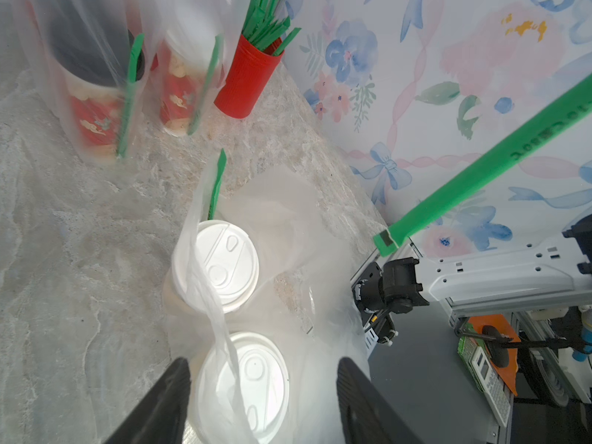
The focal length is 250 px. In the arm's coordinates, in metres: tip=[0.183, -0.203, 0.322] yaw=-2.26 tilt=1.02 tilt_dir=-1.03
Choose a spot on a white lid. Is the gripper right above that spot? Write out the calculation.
White lid: at (262, 363)
Going straight down, the gripper lands at: (157, 361)
Gap right in the picture ≈ 0.067 m
Gap up in the picture ≈ -0.001 m
Picture right, in the arm's axes = (cos(yaw), sin(yaw)) = (cos(-2.26), sin(-2.26)) = (-0.636, -0.772)
Picture up, in the arm's axes = (-sin(yaw), cos(yaw)) = (0.772, -0.636)
Move = gap right · picture right + gap up · picture up = 0.067 · (-0.636, -0.772) + (-0.001) · (0.772, -0.636) = (-0.043, -0.051) m
New position = tip + move = (0.183, -0.203) + (-0.043, -0.051) = (0.140, -0.254) m
Distance to move = √((-0.043)² + (-0.051)²) = 0.067 m
Lined up (within 0.02 m)? 0.067 ≥ 0.02, so no
